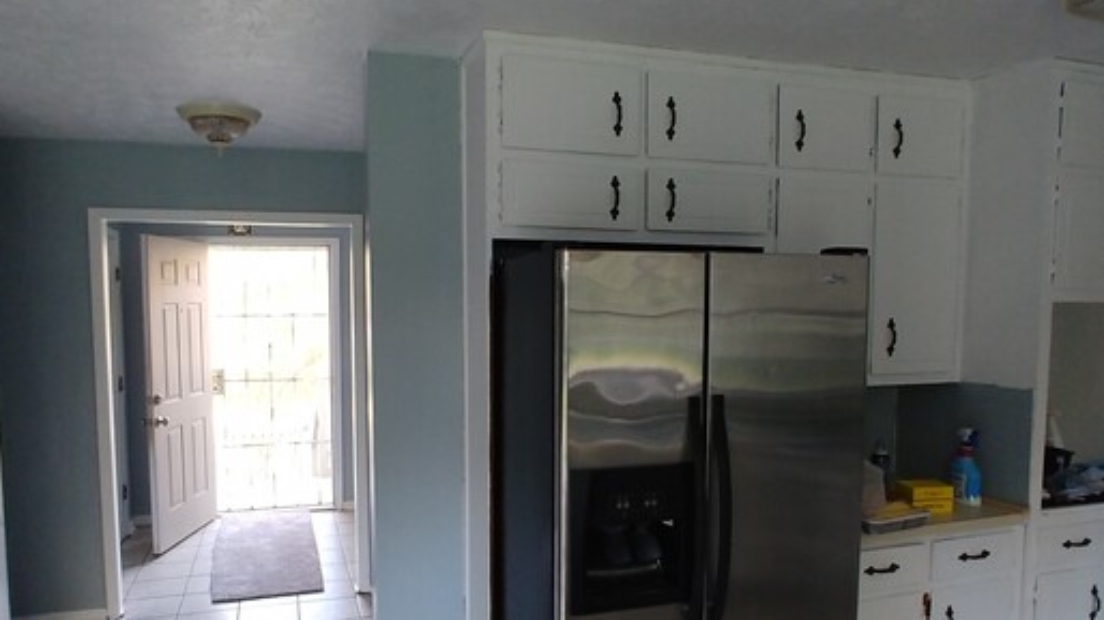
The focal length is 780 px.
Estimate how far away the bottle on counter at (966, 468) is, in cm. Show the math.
Edges: (964, 427), (967, 508)
Physical size ≈ 29.8 cm
Size in pixels = sqrt((967 - 964)^2 + (508 - 427)^2) = 81 px
Distance from the camera = focal length * physical size / size in pixels = 780 * 29.8 / 81 = 287.0 cm
